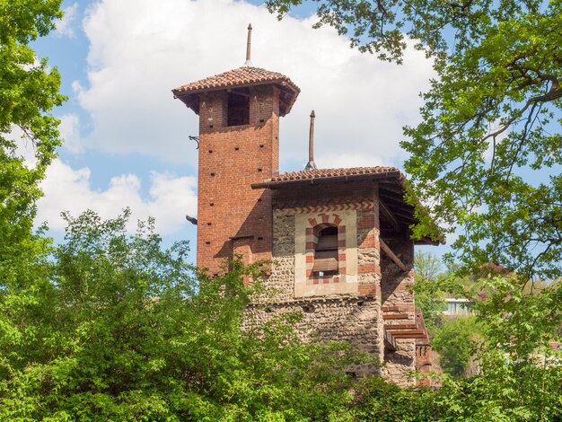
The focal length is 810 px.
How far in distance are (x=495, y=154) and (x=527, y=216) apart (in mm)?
1220

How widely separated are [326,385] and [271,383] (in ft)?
6.74

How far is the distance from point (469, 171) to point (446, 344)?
262 cm

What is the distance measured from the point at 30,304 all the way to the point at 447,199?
6.44 metres

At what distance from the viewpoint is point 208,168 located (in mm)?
21031

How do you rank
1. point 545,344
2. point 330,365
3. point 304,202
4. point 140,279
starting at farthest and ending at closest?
point 304,202 > point 330,365 > point 140,279 > point 545,344

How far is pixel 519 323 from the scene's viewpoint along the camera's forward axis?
10461 mm

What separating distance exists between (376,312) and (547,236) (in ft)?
18.8

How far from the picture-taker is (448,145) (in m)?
12.4

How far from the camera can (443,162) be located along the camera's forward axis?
12328mm

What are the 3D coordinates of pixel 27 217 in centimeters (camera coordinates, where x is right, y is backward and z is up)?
(-497, -1587, -13)

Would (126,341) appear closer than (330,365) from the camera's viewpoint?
Yes

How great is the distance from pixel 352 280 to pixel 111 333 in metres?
7.99

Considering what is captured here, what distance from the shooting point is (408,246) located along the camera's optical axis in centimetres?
2325

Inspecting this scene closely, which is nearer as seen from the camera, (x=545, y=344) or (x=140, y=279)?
(x=545, y=344)

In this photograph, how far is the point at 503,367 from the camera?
34.2 feet

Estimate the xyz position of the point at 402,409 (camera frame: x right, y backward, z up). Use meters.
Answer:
(2.06, -13.69, -3.36)

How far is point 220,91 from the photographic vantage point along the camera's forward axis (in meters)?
21.4

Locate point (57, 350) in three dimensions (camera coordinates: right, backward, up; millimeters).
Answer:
(-3322, -12008, -2070)

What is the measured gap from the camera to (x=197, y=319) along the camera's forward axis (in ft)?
41.5

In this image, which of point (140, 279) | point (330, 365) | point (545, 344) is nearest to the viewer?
point (545, 344)

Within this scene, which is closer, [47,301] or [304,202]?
[47,301]

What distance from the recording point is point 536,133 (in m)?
13.9
